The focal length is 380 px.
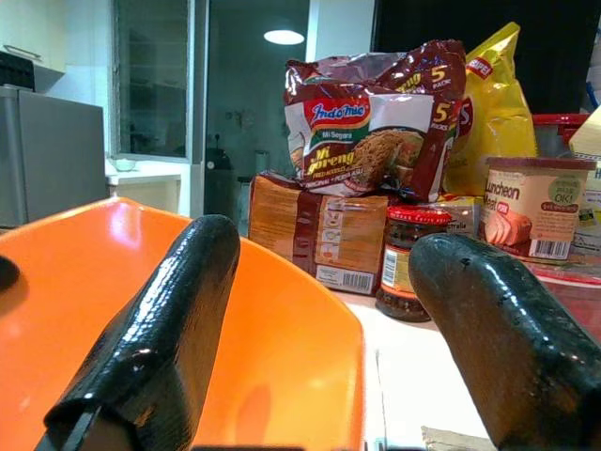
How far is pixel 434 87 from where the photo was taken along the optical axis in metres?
0.395

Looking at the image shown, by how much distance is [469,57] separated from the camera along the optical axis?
0.430 meters

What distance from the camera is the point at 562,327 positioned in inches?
2.36

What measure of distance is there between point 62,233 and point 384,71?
37.5 cm

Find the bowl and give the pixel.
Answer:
(221, 357)

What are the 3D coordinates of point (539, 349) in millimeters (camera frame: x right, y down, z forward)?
(37, 20, 59)

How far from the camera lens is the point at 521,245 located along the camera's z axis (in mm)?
304

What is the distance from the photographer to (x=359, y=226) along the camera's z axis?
0.429 meters

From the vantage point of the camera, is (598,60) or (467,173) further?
(598,60)

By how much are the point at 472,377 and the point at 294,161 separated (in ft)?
1.334

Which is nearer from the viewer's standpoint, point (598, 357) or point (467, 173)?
point (598, 357)

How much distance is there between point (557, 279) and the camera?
25.3 cm

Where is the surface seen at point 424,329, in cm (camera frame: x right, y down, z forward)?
(12.2, 10.5, 36.7)

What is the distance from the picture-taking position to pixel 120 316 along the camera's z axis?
0.207 feet

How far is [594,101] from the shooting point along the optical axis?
0.504m

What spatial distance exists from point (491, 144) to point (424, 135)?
0.080 m

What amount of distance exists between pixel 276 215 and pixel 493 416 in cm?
39.1

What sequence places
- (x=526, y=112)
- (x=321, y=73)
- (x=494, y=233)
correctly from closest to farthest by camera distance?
(x=494, y=233) → (x=526, y=112) → (x=321, y=73)
